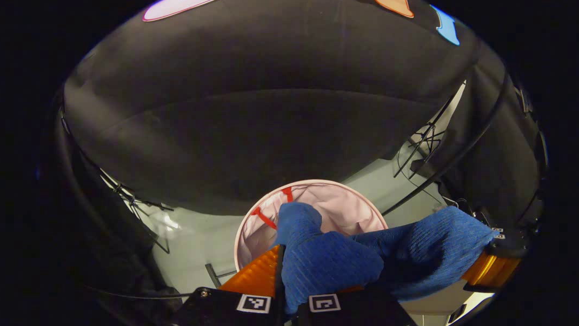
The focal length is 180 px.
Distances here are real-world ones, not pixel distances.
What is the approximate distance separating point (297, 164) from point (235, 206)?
0.395m

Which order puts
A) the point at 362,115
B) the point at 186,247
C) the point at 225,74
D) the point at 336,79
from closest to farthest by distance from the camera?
the point at 225,74 → the point at 336,79 → the point at 362,115 → the point at 186,247

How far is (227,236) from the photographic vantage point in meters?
0.771

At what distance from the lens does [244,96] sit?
1.233 feet

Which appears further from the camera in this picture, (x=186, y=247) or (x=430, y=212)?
(x=430, y=212)

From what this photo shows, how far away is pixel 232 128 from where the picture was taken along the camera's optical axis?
441 millimetres

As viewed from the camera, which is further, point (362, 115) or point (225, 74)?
point (362, 115)

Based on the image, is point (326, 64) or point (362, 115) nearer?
point (326, 64)

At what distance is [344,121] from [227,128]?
32.5cm

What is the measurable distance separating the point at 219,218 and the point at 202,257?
0.889ft

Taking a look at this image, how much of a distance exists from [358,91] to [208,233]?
3.153ft

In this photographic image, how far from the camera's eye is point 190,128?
399 mm

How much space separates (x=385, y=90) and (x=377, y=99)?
0.127 ft

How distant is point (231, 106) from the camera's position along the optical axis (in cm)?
38.8

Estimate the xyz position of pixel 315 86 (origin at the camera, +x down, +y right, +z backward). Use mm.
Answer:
(-216, 64, -385)

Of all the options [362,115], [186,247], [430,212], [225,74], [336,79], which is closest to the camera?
[225,74]

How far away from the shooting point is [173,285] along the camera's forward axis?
54.8 cm

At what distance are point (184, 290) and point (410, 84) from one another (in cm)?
136.1

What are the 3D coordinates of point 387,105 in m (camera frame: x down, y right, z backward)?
(-0.185, 0.262, -0.391)

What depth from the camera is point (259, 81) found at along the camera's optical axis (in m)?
0.352

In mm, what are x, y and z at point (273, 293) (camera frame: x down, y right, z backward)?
(83, -10, -70)

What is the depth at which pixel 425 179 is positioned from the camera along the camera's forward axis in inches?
39.35

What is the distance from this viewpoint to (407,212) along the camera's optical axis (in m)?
0.853
